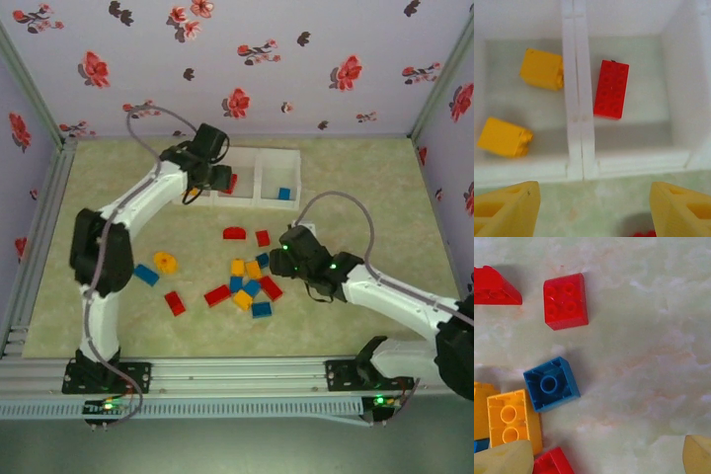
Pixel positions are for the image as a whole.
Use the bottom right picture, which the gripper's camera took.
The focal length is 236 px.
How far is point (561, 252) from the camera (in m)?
0.22
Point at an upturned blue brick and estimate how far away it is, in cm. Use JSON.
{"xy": [551, 384], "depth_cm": 17.9}
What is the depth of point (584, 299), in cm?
19.8
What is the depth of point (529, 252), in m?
0.23
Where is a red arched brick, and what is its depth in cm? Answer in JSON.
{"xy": [478, 285], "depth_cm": 19.3}
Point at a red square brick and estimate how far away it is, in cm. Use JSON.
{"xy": [565, 301], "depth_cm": 18.7}
